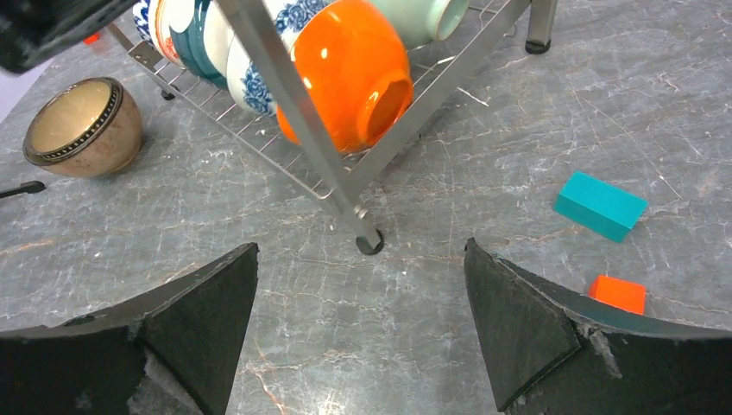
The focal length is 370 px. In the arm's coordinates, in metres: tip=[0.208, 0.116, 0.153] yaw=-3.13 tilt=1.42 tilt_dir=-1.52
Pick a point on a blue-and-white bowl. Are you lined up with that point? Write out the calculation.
Blue-and-white bowl: at (250, 82)
Where the gripper would land, going straight down: (417, 329)
Error right in the picture ≈ -0.096 m
Error up in the picture ≈ 0.163 m
Picture right, in the arm's axes = (cos(yaw), sin(yaw)) = (cos(-3.13), sin(-3.13)) = (-1.000, -0.012)
Picture up, in the arm's axes = (-sin(yaw), cos(yaw)) = (0.012, -1.000)
Move = error right · picture right + error up · picture up = -0.096 · (-1.000, -0.012) + 0.163 · (0.012, -1.000) = (0.098, -0.162) m
New position = tip + move = (0.208, 0.116) + (0.098, -0.162) = (0.306, -0.046) m
Length of the move = √(0.098² + (-0.162)²) = 0.189 m
Lined up (within 0.02 m)? 0.189 ≥ 0.02, so no
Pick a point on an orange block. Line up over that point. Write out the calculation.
Orange block: at (619, 292)
Where the gripper would land, going straight down: (417, 329)
Error right in the picture ≈ 0.129 m
Error up in the picture ≈ 0.009 m
Picture right, in the arm's axes = (cos(yaw), sin(yaw)) = (cos(-3.13), sin(-3.13)) = (-1.000, -0.012)
Picture up, in the arm's axes = (-sin(yaw), cos(yaw)) = (0.012, -1.000)
Move = error right · picture right + error up · picture up = 0.129 · (-1.000, -0.012) + 0.009 · (0.012, -1.000) = (-0.129, -0.011) m
New position = tip + move = (0.208, 0.116) + (-0.129, -0.011) = (0.079, 0.105) m
Length of the move = √((-0.129)² + (-0.011)²) = 0.129 m
Lined up before the move (within 0.02 m)? 0.129 ≥ 0.02, so no
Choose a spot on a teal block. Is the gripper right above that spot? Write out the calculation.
Teal block: at (600, 205)
Where the gripper would land, going straight down: (417, 329)
Error right in the picture ≈ 0.136 m
Error up in the picture ≈ 0.069 m
Picture right, in the arm's axes = (cos(yaw), sin(yaw)) = (cos(-3.13), sin(-3.13)) = (-1.000, -0.012)
Picture up, in the arm's axes = (-sin(yaw), cos(yaw)) = (0.012, -1.000)
Move = error right · picture right + error up · picture up = 0.136 · (-1.000, -0.012) + 0.069 · (0.012, -1.000) = (-0.135, -0.071) m
New position = tip + move = (0.208, 0.116) + (-0.135, -0.071) = (0.073, 0.045) m
Length of the move = √((-0.135)² + (-0.071)²) = 0.153 m
Lined up (within 0.02 m)? 0.153 ≥ 0.02, so no
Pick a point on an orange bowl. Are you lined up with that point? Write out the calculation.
Orange bowl: at (350, 73)
Where the gripper would land, going straight down: (417, 329)
Error right in the picture ≈ -0.012 m
Error up in the picture ≈ 0.132 m
Picture right, in the arm's axes = (cos(yaw), sin(yaw)) = (cos(-3.13), sin(-3.13)) = (-1.000, -0.012)
Picture up, in the arm's axes = (-sin(yaw), cos(yaw)) = (0.012, -1.000)
Move = error right · picture right + error up · picture up = -0.012 · (-1.000, -0.012) + 0.132 · (0.012, -1.000) = (0.014, -0.132) m
New position = tip + move = (0.208, 0.116) + (0.014, -0.132) = (0.222, -0.016) m
Length of the move = √(0.014² + (-0.132)²) = 0.133 m
Lined up (within 0.02 m)? 0.133 ≥ 0.02, so no
